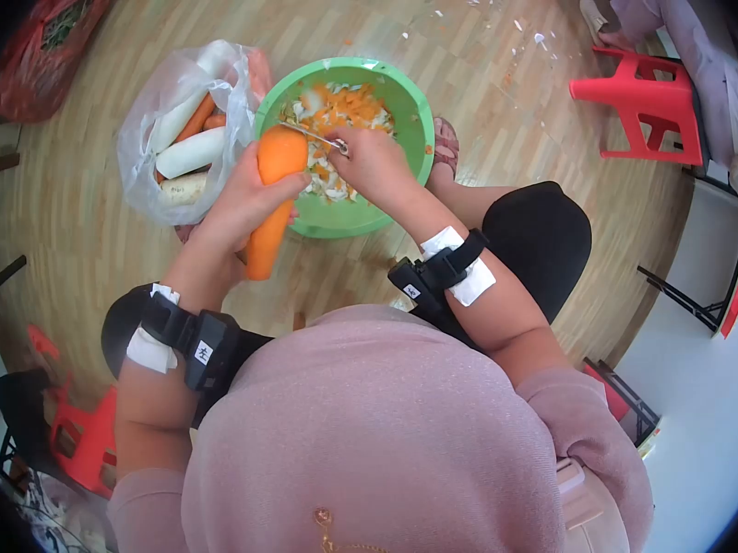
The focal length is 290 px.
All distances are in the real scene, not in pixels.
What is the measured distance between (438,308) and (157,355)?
0.29 m

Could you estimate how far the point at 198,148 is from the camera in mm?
430

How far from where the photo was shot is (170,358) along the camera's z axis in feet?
0.60

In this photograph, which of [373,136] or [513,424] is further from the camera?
[373,136]

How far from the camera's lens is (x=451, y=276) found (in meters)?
0.27

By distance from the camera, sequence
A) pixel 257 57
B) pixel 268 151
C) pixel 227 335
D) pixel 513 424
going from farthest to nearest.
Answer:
pixel 257 57 > pixel 268 151 > pixel 227 335 > pixel 513 424

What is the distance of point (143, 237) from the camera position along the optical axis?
1.761ft

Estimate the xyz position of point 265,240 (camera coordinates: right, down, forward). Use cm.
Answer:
(-10.6, -3.7, 27.6)

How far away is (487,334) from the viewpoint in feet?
0.90

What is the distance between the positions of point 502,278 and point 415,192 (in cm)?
12.3

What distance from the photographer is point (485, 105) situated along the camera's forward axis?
607mm

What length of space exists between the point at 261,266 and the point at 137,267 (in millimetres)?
564

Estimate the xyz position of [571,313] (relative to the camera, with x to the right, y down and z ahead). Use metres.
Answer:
(0.955, 0.182, 1.086)

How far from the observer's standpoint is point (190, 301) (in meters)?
0.20

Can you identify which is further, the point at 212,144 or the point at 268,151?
the point at 212,144

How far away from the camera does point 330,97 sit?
0.49 m

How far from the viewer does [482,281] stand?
0.841ft

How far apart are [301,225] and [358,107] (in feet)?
0.92

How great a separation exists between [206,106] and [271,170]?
15.35 inches

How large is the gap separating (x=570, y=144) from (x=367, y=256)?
808 millimetres

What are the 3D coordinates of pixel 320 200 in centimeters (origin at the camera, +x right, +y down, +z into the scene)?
(-10.6, -16.4, 59.6)

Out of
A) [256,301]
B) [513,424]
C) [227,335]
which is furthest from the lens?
[256,301]

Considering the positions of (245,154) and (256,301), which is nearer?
(245,154)
